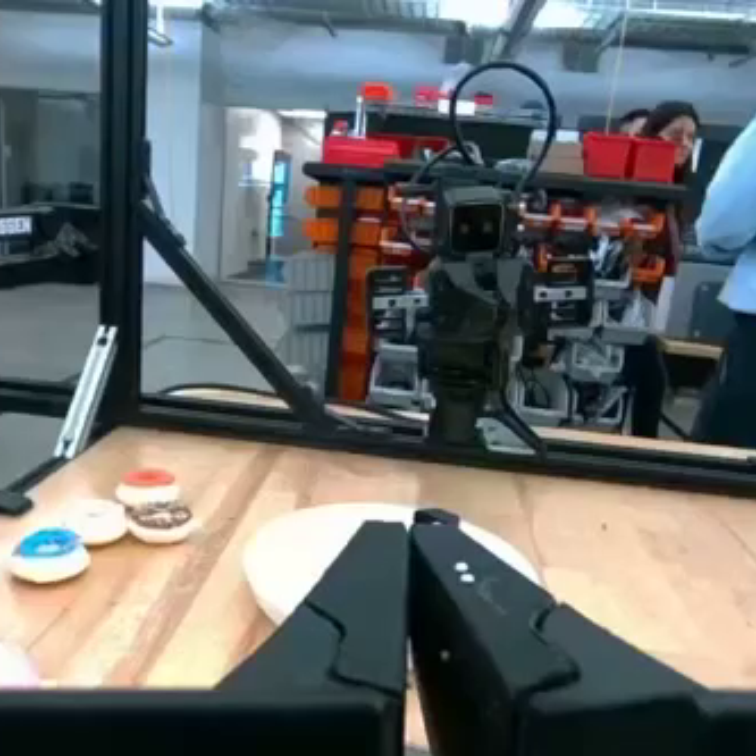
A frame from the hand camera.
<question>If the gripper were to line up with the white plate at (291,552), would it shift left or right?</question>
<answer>Left, as far as I can tell.</answer>
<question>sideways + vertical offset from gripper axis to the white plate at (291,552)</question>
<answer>It's 3.9 centimeters left and 21.0 centimeters down in the gripper's frame.</answer>
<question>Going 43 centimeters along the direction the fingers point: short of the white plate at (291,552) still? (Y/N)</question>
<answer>N</answer>
